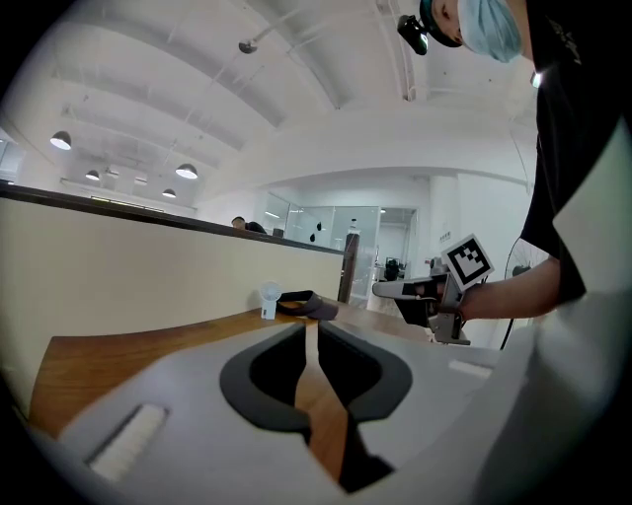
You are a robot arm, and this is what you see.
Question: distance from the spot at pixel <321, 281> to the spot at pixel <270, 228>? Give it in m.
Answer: 3.37m.

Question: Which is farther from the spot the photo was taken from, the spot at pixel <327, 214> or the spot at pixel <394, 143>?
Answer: The spot at pixel <327, 214>.

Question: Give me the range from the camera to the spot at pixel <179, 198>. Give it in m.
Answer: 3.74m.

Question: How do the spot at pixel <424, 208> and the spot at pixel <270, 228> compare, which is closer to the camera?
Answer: The spot at pixel <424, 208>.

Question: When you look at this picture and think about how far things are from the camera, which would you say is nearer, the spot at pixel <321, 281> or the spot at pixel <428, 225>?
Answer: The spot at pixel <321, 281>.

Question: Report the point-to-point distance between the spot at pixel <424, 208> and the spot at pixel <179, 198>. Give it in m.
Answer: 6.93m.

